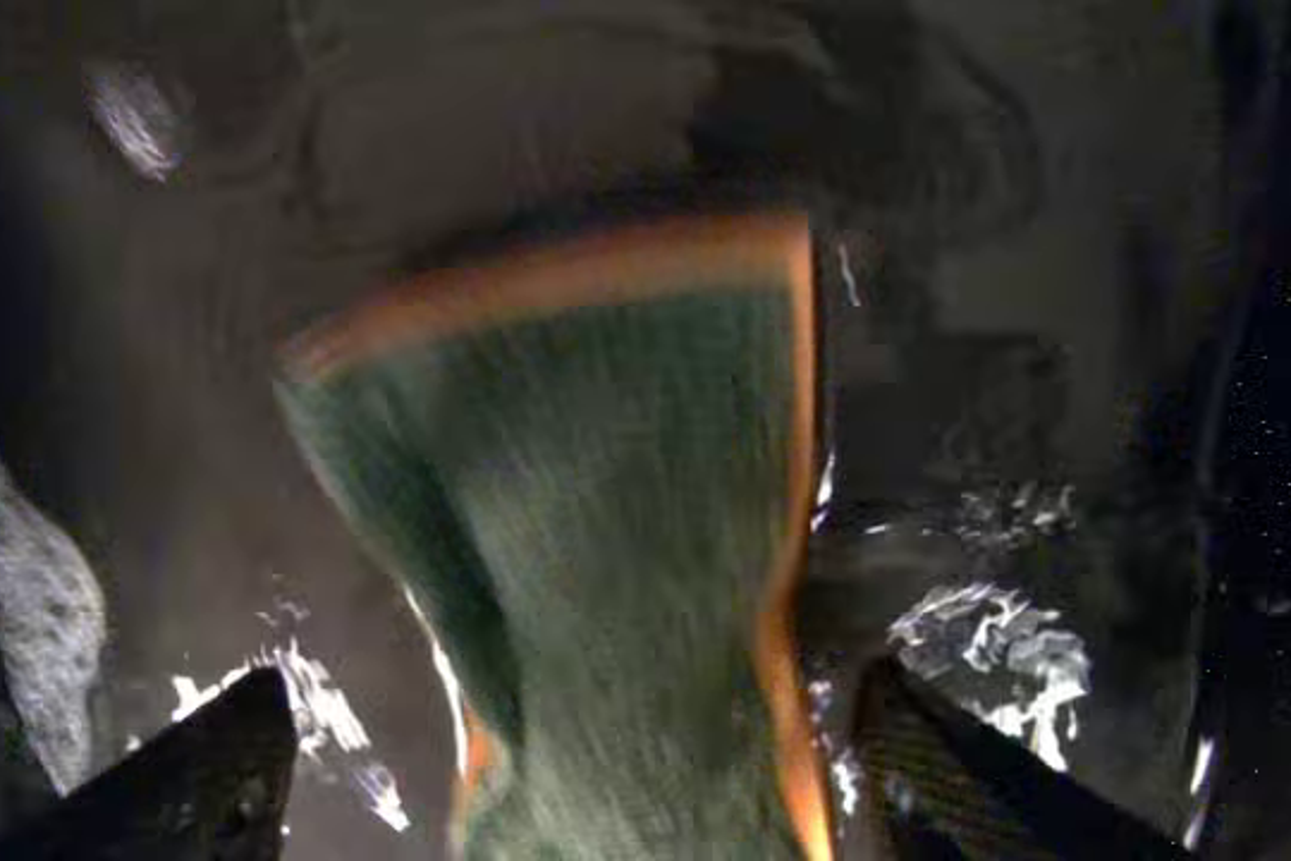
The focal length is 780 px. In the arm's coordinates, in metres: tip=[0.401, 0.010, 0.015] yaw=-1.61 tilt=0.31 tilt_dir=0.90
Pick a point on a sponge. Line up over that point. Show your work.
Sponge: pixel (603, 551)
Where the gripper would land: (571, 707)
Offset right in the picture ≈ 0.005 m
Offset up in the picture ≈ 0.024 m
Picture right, in the arm's axes = (cos(yaw), sin(yaw)) = (cos(-1.61), sin(-1.61)) = (-0.039, -0.999)
Picture up, in the arm's axes = (-sin(yaw), cos(yaw)) = (0.999, -0.039)
Move = offset right × picture right + offset up × picture up = 0.005 × (-0.039, -0.999) + 0.024 × (0.999, -0.039) = (0.024, -0.006) m
New position = tip + move = (0.401, 0.010) + (0.024, -0.006) = (0.425, 0.004) m
Length of the move = √(0.024² + (-0.006)²) = 0.025 m
Lined up to begin with (within 0.02 m)? 0.025 ≥ 0.02, so no
